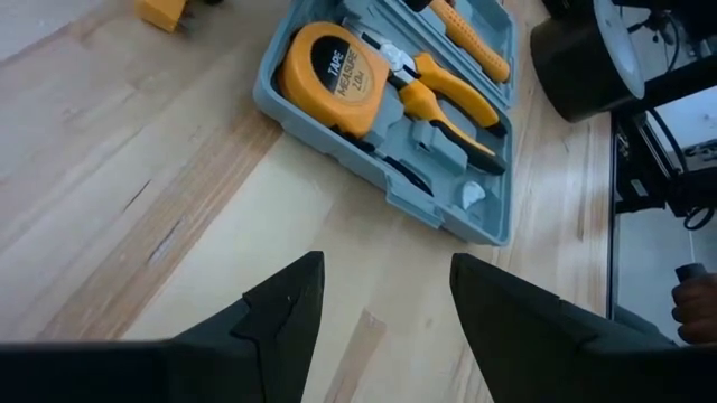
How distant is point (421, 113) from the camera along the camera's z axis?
0.248 metres

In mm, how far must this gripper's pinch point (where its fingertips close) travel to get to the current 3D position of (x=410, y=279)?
124

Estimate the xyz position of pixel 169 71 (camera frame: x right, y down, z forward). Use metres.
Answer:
(-0.089, -0.062, 0.167)

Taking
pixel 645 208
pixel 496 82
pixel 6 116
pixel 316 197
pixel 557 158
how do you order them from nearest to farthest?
1. pixel 6 116
2. pixel 316 197
3. pixel 496 82
4. pixel 557 158
5. pixel 645 208

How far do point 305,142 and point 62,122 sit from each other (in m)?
0.106

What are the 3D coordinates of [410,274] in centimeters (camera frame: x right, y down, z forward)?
(3.1, 4.4, 23.0)

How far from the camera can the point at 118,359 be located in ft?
0.110

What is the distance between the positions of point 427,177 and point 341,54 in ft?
0.326

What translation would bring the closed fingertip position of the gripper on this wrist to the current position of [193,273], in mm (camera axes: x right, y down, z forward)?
(-81, 10, 43)

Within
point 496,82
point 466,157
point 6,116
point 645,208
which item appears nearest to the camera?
point 6,116

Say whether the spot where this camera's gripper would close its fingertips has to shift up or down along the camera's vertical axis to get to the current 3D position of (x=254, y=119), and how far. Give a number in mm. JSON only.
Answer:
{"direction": "up", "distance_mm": 63}

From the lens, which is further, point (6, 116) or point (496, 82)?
point (496, 82)

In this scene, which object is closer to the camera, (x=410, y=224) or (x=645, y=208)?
(x=410, y=224)

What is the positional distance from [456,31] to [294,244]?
227 millimetres

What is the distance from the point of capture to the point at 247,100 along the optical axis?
188mm

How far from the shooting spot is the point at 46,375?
0.034 meters

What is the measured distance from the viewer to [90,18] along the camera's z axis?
0.496ft

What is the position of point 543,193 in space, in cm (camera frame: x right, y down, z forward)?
(18.7, -1.2, 37.1)

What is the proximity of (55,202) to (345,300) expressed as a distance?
0.133 meters

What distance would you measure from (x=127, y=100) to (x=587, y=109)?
47.3 cm

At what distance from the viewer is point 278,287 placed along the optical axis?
79 mm

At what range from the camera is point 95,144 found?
142 mm

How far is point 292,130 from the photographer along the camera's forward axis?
0.629 feet

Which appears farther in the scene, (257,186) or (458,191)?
(458,191)

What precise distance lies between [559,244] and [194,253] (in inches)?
13.54

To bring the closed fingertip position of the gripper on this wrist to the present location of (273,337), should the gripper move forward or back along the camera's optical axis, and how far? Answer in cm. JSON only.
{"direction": "back", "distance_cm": 4.8}

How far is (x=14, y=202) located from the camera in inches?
4.87
